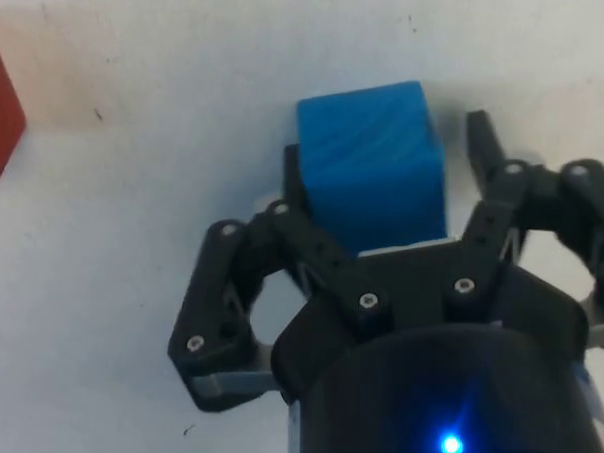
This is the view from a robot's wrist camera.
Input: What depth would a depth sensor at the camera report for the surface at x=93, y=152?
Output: Approximately 27.1 cm
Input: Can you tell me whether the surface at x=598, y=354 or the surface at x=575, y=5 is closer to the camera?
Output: The surface at x=575, y=5
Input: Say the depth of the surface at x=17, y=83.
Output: Approximately 24.8 cm
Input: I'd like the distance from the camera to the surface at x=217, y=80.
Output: Approximately 24.8 cm
